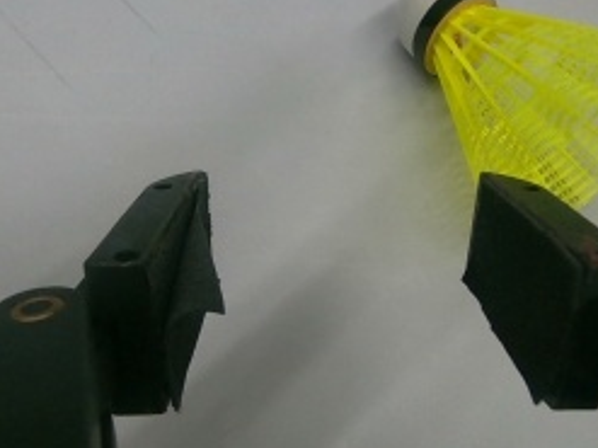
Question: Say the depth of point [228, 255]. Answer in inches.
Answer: Depth: 6 inches.

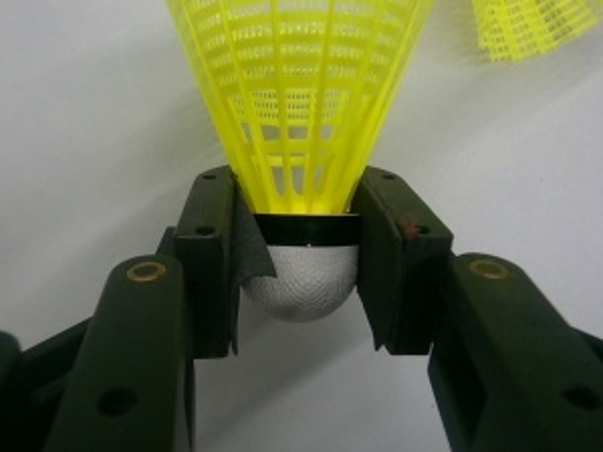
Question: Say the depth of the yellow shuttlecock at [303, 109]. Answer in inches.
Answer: Depth: 4 inches.

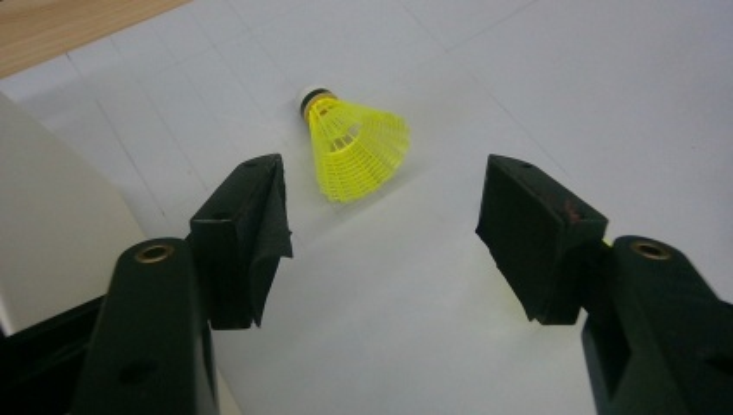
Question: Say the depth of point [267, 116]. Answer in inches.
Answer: Depth: 10 inches.

